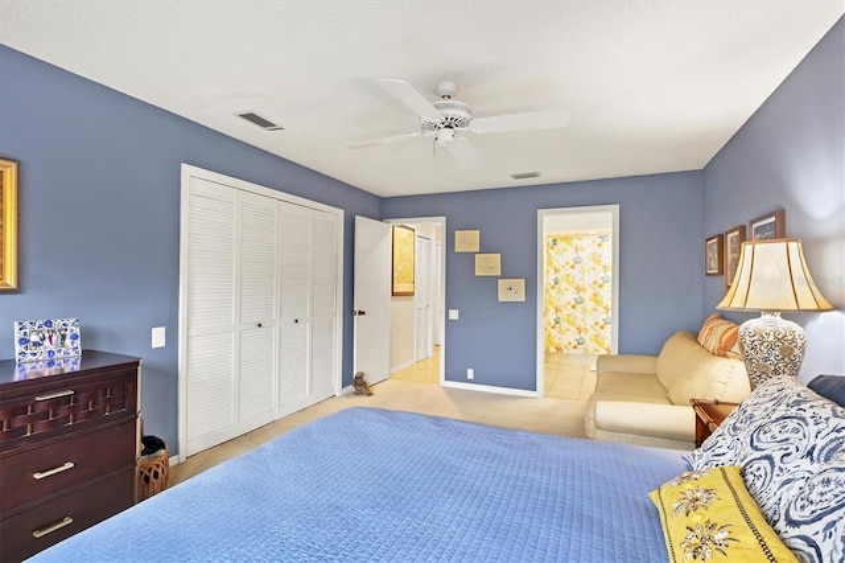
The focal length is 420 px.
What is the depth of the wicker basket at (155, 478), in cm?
235.7
